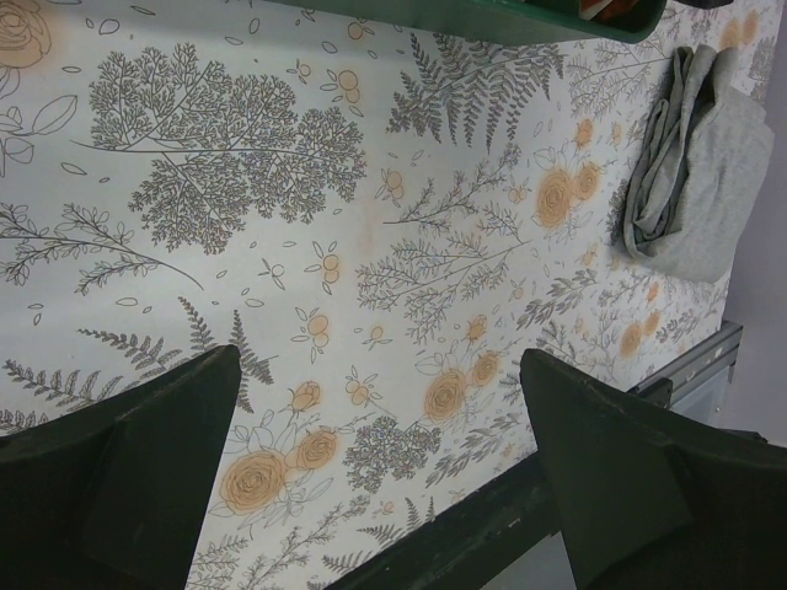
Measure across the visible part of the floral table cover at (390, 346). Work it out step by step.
True size ≈ 34.8 cm
Edges: (390, 26), (390, 543)
Size in the image = 543 − 26 = 517 px
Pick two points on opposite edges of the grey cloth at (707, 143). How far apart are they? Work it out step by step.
True size ≈ 19.5 cm
Edges: (669, 272), (736, 50)
Size in the image = √((736 − 669)² + (272 − 50)²) = 232 px
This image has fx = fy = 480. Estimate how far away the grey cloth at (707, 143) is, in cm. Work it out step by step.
Distance = focal length × true size / size in the image = 480 × 19.5 / 232 = 40.3 cm
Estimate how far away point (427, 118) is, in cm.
28.3
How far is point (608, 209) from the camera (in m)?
0.41
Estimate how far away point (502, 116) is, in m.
0.32
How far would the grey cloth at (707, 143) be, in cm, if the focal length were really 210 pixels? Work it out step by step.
Distance = focal length × true size / size in the image = 210 × 19.5 / 232 = 17.7 cm
